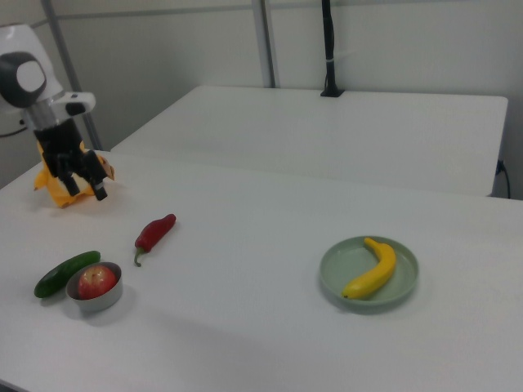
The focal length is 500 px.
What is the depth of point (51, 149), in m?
0.926
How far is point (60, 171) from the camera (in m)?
0.989
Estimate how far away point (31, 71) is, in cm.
81.3
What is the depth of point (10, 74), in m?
0.775
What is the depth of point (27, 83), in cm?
80.0
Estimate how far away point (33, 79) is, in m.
0.816
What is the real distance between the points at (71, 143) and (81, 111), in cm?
6.7
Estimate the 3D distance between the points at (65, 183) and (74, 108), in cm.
18.8
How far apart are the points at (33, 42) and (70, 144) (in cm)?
18.7
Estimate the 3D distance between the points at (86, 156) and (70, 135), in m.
0.049
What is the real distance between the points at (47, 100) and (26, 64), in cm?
9.2
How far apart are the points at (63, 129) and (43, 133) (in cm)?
3.7
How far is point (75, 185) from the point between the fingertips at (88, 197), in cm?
4.8
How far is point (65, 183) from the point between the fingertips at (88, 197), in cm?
5.6
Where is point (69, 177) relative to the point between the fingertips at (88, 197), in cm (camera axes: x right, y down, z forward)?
-4.3, -4.1, 1.1
